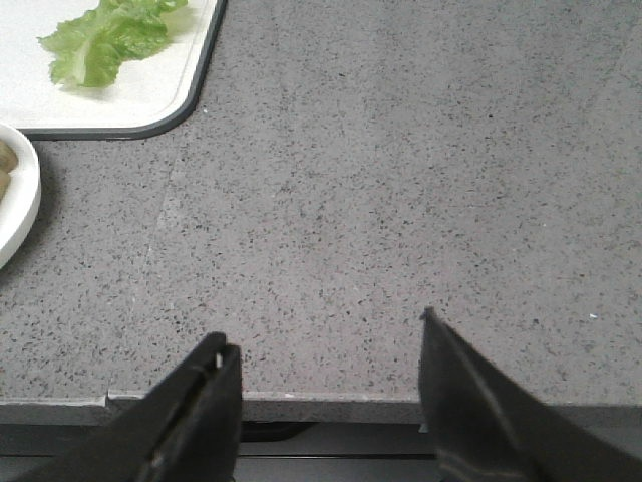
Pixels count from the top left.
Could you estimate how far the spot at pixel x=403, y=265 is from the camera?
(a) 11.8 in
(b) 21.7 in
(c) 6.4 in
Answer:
a
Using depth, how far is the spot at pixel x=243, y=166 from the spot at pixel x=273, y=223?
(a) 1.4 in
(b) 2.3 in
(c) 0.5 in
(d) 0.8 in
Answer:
b
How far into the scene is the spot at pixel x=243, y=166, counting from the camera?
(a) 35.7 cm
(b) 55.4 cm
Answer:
a
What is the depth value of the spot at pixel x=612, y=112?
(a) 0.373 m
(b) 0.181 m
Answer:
a
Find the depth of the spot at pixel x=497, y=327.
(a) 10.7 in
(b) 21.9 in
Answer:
a
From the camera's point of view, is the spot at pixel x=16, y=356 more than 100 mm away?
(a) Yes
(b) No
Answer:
a
